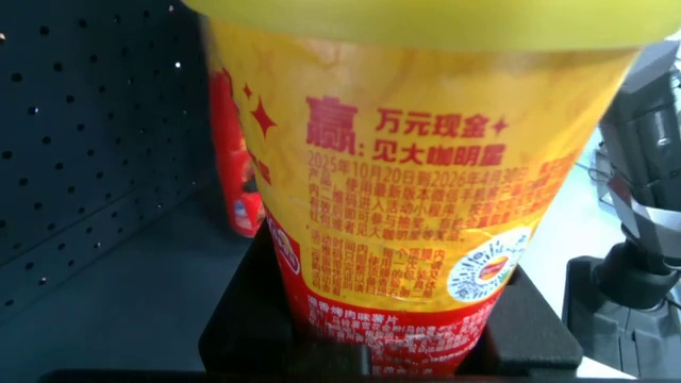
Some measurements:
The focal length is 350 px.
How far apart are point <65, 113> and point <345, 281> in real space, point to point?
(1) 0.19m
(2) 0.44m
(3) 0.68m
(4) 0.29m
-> 4
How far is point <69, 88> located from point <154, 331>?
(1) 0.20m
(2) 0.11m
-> 1
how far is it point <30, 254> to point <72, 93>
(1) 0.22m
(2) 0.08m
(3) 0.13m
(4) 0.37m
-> 3
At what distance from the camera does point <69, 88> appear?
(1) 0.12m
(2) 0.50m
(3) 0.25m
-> 3
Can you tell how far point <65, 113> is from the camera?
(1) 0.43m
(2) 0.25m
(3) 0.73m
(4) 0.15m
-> 2
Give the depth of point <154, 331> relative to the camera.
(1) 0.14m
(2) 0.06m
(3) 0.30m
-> 3
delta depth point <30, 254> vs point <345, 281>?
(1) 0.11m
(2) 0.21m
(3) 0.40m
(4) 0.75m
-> 2
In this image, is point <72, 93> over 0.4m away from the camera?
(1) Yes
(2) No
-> 2
